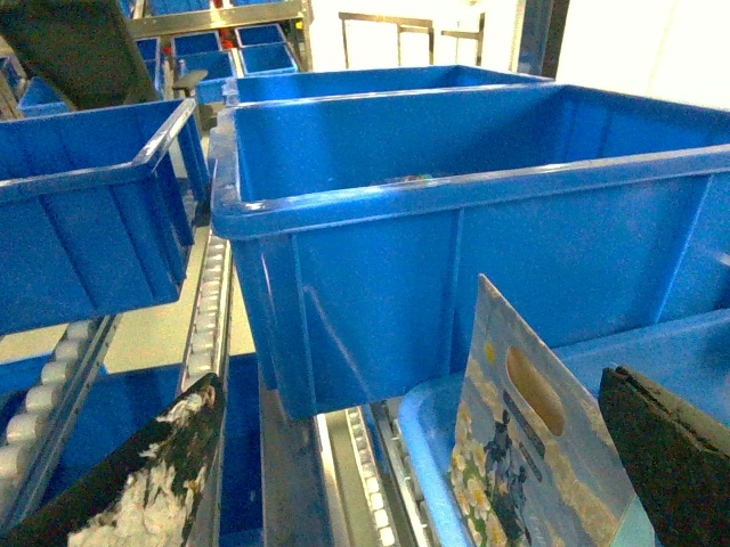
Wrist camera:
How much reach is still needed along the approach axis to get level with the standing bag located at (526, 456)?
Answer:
That'd be 0.066 m.
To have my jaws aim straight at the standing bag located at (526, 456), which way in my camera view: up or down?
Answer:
Needs to go down.
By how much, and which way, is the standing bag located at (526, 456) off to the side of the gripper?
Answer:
Maybe 0.061 m right.
